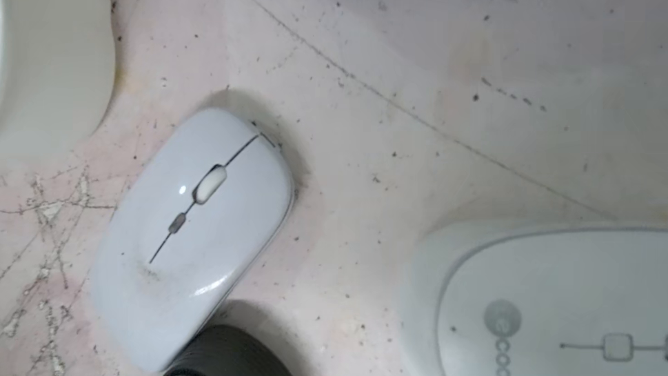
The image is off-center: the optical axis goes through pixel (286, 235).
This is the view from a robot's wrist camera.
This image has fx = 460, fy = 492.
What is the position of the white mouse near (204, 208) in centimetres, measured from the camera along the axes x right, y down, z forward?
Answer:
(-3.0, -0.6, 16.9)
